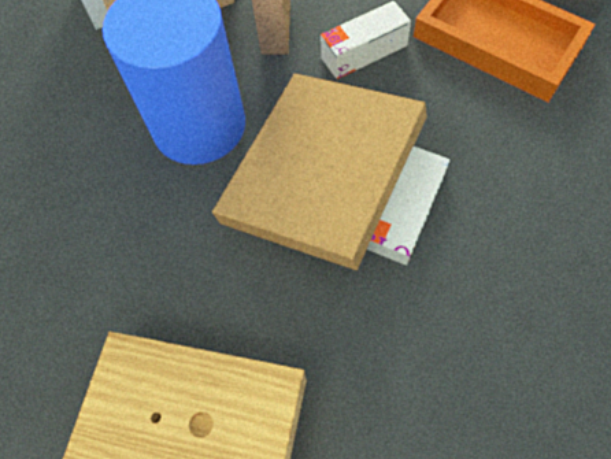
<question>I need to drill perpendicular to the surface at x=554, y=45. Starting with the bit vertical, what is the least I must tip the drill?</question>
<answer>0°.</answer>
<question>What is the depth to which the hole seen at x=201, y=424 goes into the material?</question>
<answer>0.5 centimeters.</answer>
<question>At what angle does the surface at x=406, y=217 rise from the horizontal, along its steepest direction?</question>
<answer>0°.</answer>
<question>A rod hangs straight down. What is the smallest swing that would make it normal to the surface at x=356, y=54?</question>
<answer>89°.</answer>
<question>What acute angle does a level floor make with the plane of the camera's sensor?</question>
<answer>24°.</answer>
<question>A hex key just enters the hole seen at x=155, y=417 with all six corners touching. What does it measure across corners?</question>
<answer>0.5 centimeters.</answer>
